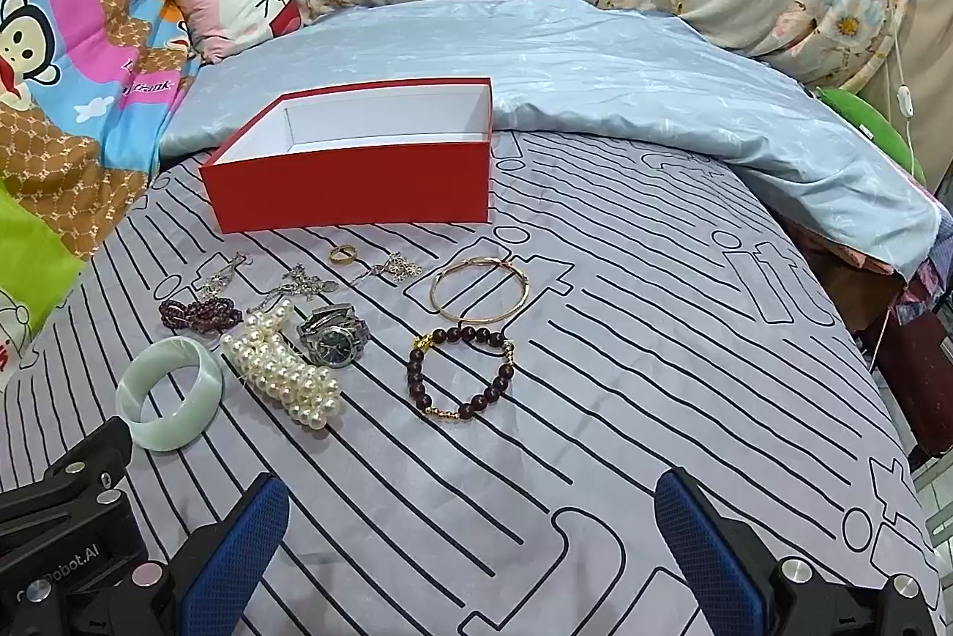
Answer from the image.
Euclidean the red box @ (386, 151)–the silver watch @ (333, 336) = 137mm
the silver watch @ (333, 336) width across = 37mm
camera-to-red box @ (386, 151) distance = 286mm
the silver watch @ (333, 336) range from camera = 241mm
